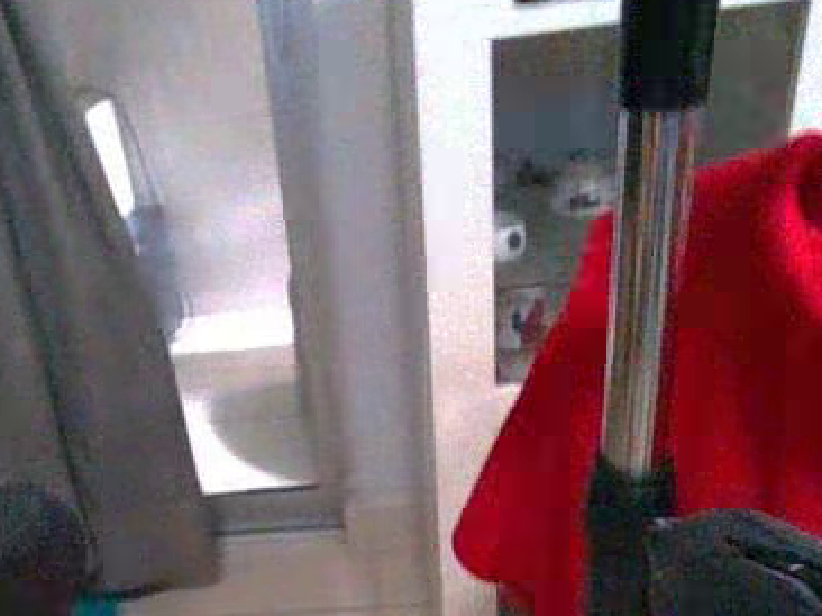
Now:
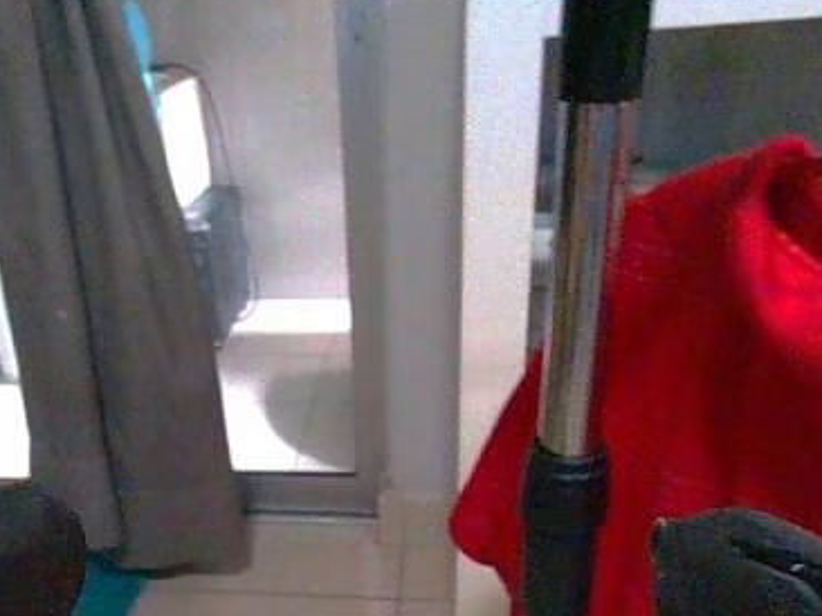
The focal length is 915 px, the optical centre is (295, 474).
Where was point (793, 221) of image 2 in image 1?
[819, 212]
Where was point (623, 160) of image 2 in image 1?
[689, 164]
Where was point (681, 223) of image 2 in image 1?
[707, 220]
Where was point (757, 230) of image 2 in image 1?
[796, 224]
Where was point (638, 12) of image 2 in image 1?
[708, 10]
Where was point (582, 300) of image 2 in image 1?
[647, 308]
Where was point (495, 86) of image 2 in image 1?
[445, 90]
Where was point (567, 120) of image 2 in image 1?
[628, 124]
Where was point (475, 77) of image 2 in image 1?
[425, 82]
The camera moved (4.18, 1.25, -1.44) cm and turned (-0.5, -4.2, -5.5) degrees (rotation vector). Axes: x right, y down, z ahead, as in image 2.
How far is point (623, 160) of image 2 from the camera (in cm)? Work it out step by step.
Same point in image 1: (689, 164)
Lens distortion: small
With the camera's turn undone = (689, 164) rotated by (0.5, 4.2, 5.5) degrees = (802, 188)
Shift in x = 802 − 623 = 179 px
Pixels from centre = 802 − 295 = 507 px
Depth = (focal length × move right − pixels from centre × move ahead) / shift = (915 × 4.18 − 507 × (-1.44)) / 179 = (3824.7 − (-730.08)) / 179 = 4554.78 / 179 = 25.4 cm
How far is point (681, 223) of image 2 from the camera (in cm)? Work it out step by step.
Same point in image 1: (707, 220)
Lens distortion: small
With the camera's turn undone = (707, 220) rotated by (0.5, 4.2, 5.5) degrees = (816, 247)
Shift in x = 816 − 681 = 135 px
Pixels from centre = 816 − 295 = 521 px
Depth = (focal length × move right − pixels from centre × move ahead) / shift = (915 × 4.18 − 521 × (-1.44)) / 135 = (3824.7 − (-750.24)) / 135 = 4574.94 / 135 = 33.9 cm
